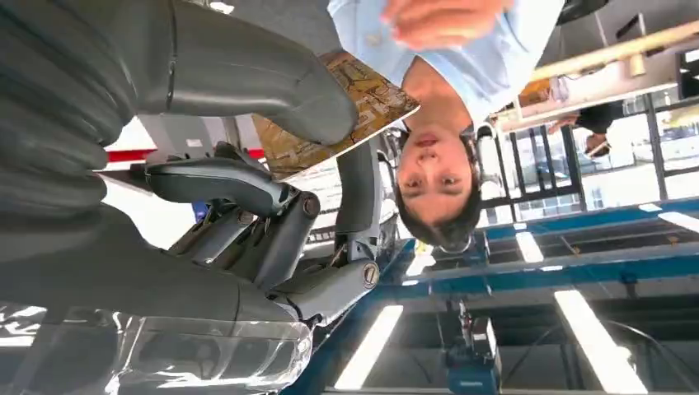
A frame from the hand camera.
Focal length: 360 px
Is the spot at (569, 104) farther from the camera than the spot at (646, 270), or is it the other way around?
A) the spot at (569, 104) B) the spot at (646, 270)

B

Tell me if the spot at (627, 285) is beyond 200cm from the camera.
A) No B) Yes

B

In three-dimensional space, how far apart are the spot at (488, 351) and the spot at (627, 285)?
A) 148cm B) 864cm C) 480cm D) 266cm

D

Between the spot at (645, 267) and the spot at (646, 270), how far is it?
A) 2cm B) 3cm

B

